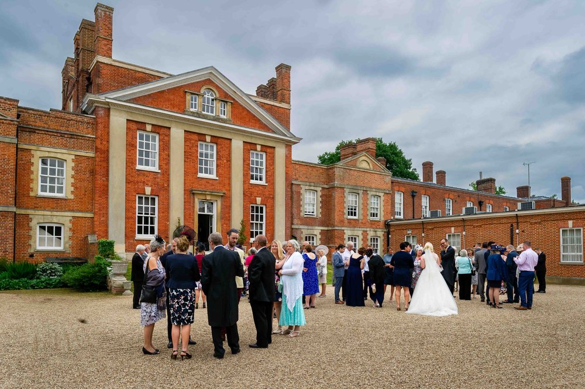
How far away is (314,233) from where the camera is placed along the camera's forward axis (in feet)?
97.3

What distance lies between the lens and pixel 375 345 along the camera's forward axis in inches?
315

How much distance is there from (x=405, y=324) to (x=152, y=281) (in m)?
5.70

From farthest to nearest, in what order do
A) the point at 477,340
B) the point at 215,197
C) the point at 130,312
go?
the point at 215,197 → the point at 130,312 → the point at 477,340

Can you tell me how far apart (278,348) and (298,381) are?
1.86 m

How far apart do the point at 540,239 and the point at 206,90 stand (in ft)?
64.3

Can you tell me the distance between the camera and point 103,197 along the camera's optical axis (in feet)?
69.5

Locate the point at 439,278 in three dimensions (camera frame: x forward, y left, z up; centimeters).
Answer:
(1241, -393, -224)

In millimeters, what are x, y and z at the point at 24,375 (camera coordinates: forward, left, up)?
(6191, 3588, -2418)

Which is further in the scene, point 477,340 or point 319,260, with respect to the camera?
point 319,260

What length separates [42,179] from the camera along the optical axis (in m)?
20.0

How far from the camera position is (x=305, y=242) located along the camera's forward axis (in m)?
12.9

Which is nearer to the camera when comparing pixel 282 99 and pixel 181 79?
pixel 181 79

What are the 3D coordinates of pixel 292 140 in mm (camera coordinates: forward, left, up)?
(27891, 18, 3243)

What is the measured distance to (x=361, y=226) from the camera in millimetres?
31484

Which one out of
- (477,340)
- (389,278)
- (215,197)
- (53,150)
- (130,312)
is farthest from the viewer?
(215,197)

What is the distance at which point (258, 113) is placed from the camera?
26.5 metres

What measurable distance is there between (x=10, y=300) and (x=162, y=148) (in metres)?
10.9

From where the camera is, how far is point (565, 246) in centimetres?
2394

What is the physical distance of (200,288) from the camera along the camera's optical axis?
40.6 ft

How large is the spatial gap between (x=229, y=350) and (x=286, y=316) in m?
1.48

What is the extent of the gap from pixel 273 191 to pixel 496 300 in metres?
15.9

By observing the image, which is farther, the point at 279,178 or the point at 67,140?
the point at 279,178
